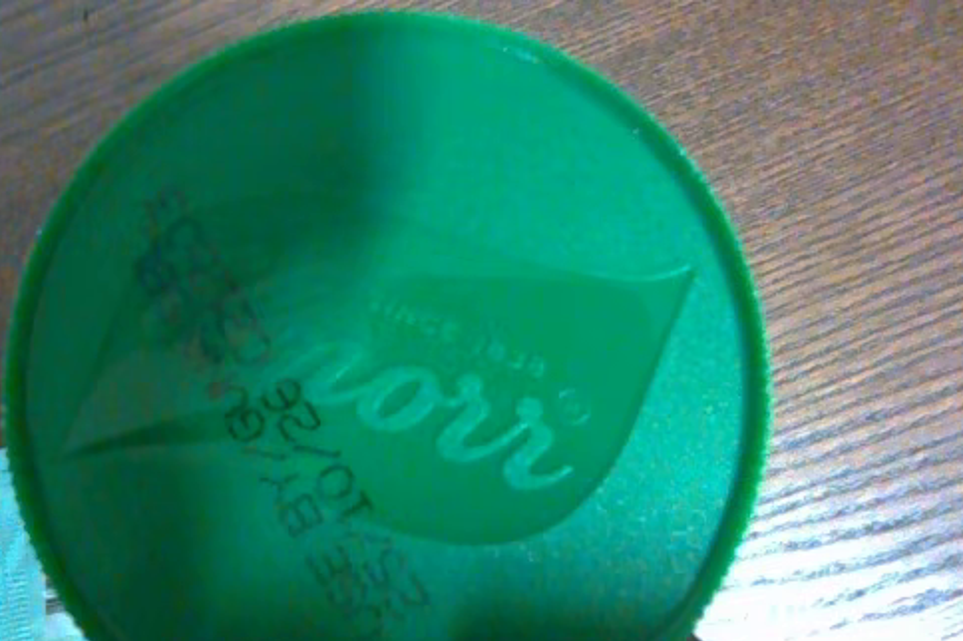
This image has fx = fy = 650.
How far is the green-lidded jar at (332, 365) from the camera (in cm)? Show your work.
Real size: about 7.1 cm
Endpoints: (8, 365), (767, 365)
Size in pixels = 767 - 8 = 759 px
Distance = focal length * real size / size in pixels = 650 * 7.1 / 759 = 6.1 cm
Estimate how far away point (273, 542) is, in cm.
6.2
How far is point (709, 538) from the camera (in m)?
0.060
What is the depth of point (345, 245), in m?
0.063
